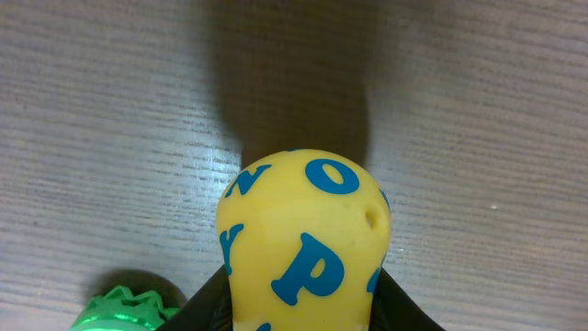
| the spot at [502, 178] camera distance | 12.9 cm |
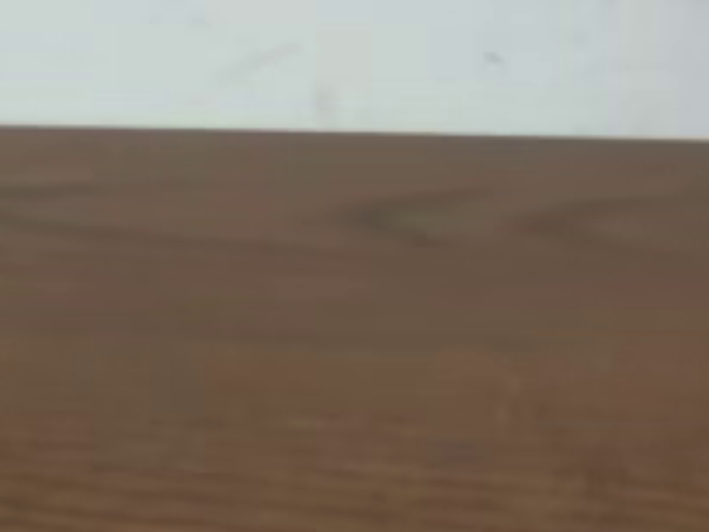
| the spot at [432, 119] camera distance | 61.4 cm |
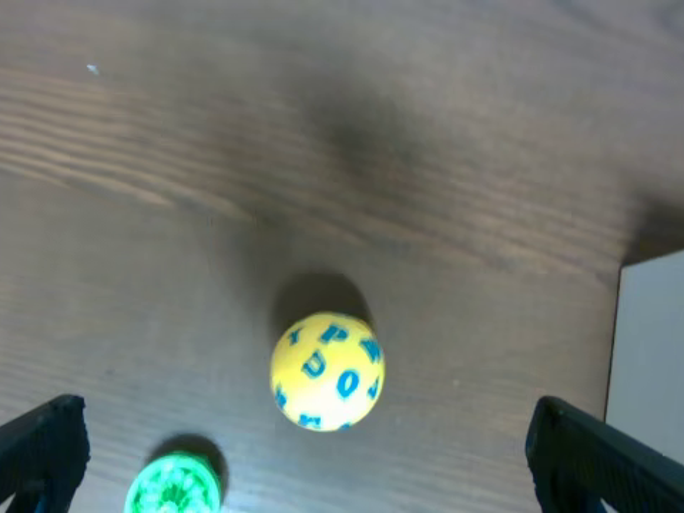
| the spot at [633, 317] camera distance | 32.0 cm |
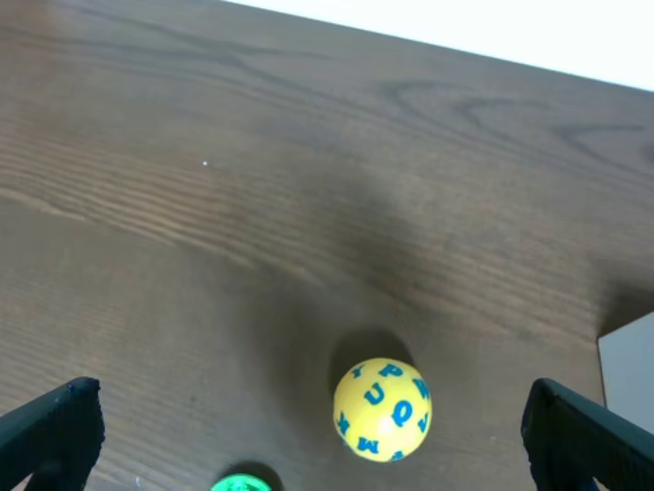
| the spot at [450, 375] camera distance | 34.9 cm |
